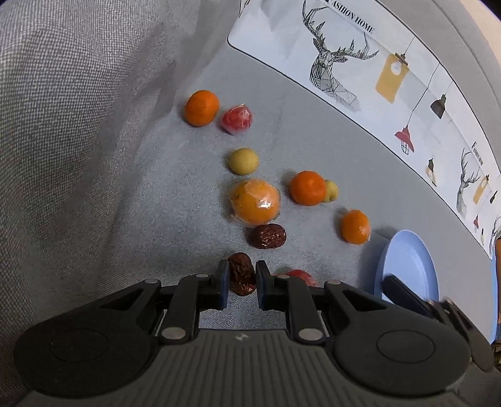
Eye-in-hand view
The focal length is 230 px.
Q1. Cropping slivers off the image's lower edge, which object is lost sooner, the wrinkled dark red date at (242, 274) or the red fruit at (237, 119)?
a: the red fruit
b: the wrinkled dark red date
A1. b

Q2. Is the horizontal gap from the blue plate at (406, 257) to the left edge bigger than half the image width?
a: no
b: yes
A2. b

Q3. At a constant speed, which of the wrinkled dark red date or the red fruit at (237, 119) would the camera reach later if heading straight for it?
a: the red fruit
b: the wrinkled dark red date
A3. a

Q4. Would the red fruit at (237, 119) need a longer hook than the wrinkled dark red date to pull it in to the camera?
a: no
b: yes
A4. b

